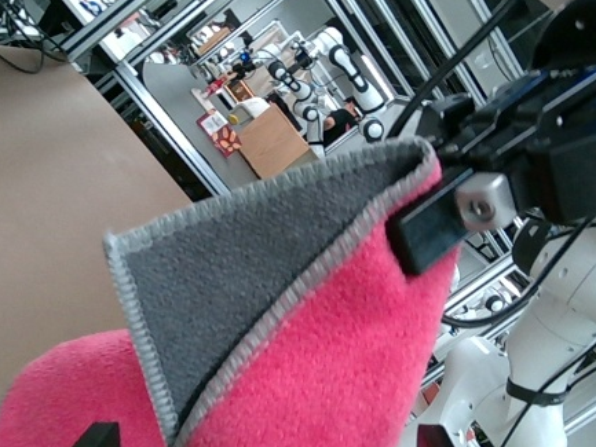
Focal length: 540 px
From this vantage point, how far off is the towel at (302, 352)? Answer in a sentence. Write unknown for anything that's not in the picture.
The towel at (302, 352) is at a depth of 14.6 cm.
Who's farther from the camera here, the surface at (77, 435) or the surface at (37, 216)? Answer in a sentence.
Of the surface at (77, 435) and the surface at (37, 216), the one with the larger depth is the surface at (37, 216).
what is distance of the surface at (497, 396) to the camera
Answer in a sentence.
The surface at (497, 396) sits 84.4 cm from the camera.
